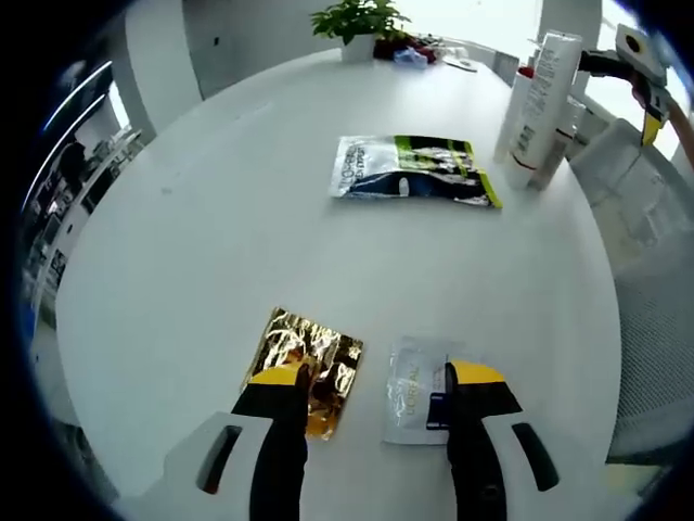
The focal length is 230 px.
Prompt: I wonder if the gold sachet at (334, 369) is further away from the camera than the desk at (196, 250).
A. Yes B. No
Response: B.

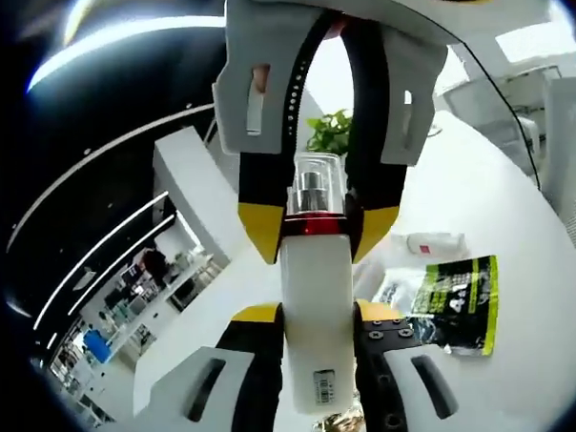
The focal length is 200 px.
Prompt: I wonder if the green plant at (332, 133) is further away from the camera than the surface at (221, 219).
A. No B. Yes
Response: A.

